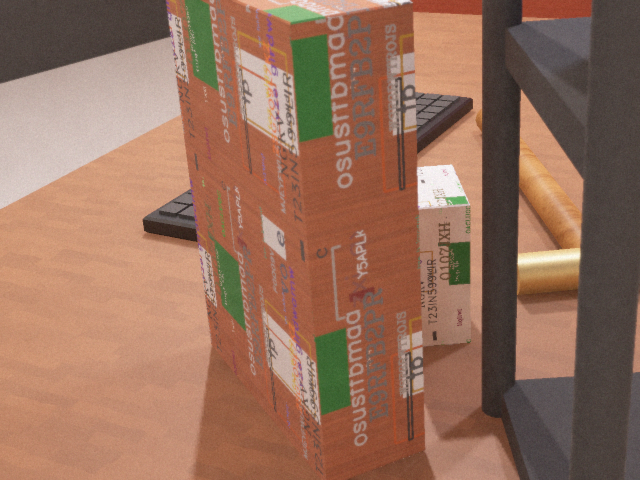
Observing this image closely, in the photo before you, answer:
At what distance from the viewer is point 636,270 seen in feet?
0.951

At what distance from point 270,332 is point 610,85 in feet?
0.896

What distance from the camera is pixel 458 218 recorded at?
1.840 feet

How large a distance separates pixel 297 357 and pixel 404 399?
5.7 cm

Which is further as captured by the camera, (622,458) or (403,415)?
(403,415)

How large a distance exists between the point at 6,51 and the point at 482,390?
3366 mm

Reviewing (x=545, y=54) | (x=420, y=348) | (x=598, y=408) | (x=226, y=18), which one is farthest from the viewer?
(x=420, y=348)

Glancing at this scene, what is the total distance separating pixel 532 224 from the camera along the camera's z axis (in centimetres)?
74.1

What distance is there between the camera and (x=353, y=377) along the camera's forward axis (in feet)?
1.530

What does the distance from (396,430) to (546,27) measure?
20.3cm

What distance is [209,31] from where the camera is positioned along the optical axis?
47.5cm

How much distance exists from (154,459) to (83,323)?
163 mm

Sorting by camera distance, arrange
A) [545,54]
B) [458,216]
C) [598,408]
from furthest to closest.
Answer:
[458,216] > [545,54] > [598,408]

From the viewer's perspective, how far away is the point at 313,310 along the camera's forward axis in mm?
442

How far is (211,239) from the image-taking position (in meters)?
0.557

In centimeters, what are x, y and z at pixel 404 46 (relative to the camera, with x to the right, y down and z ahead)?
(3.5, -8.0, 41.5)

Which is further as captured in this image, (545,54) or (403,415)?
(403,415)

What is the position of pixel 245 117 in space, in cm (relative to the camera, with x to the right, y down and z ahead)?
(-3.4, -5.6, 45.9)

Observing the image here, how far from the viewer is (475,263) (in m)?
0.690

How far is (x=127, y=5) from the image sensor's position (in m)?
3.893

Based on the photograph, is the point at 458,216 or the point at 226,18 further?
the point at 458,216

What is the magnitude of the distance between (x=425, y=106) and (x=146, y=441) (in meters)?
0.527

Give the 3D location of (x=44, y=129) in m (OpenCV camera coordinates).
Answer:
(-0.846, -0.339, 3.070)
